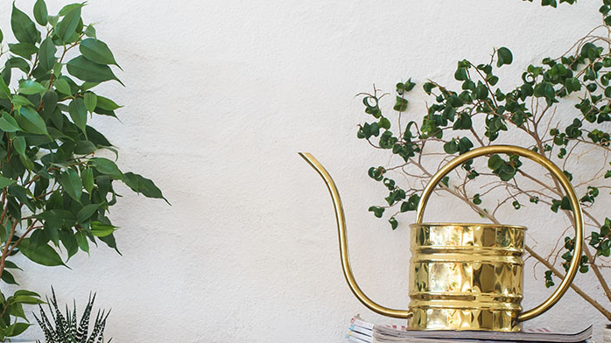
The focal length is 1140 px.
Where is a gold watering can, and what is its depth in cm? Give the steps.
Pixel: (462, 261)
Edges: (341, 255), (578, 266)
Size in the image = sqrt((578 - 341)**2 + (266 - 255)**2) = 237 px
Real size ~ 23.9 cm
Distance = focal length * real size / size in the image = 1140 * 23.9 / 237 = 115.0 cm
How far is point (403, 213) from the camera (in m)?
1.370
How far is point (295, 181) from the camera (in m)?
1.362
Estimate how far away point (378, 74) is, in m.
1.375
